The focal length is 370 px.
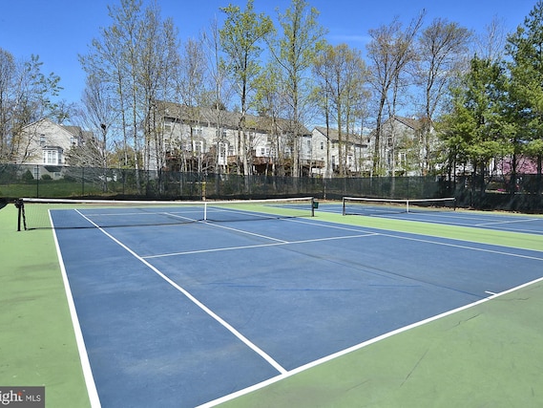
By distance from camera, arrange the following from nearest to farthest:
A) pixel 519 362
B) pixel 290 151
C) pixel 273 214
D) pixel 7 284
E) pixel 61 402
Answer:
pixel 61 402 < pixel 519 362 < pixel 7 284 < pixel 273 214 < pixel 290 151

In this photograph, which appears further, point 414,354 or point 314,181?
point 314,181

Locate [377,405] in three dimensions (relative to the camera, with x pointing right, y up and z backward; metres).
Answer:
(0.71, -1.34, -2.41)

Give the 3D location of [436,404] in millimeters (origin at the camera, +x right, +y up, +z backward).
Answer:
(1108, -1344, -2411)

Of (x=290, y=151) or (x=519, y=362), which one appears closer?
(x=519, y=362)

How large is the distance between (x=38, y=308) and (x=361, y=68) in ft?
113

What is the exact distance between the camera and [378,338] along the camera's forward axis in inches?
137

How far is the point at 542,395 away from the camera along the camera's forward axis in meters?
2.51

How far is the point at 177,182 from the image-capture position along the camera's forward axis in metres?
25.6

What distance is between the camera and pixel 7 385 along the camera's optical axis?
271 cm

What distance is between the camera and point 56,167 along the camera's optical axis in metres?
22.8

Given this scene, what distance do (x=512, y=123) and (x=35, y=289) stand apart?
26.0 metres

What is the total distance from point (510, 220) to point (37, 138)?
43364 mm

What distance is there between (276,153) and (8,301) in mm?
44694

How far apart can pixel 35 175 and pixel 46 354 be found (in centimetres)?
2234

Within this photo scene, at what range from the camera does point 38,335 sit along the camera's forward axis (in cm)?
357

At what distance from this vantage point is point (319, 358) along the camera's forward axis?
3.09 metres

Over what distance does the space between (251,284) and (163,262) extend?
223 centimetres

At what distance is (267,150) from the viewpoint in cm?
5227

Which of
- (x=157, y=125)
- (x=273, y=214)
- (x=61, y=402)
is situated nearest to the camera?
(x=61, y=402)

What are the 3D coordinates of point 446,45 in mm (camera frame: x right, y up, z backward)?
(14426, 13085, -29642)

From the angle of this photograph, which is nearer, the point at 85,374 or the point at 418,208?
the point at 85,374

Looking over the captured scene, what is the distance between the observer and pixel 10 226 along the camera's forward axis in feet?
38.3
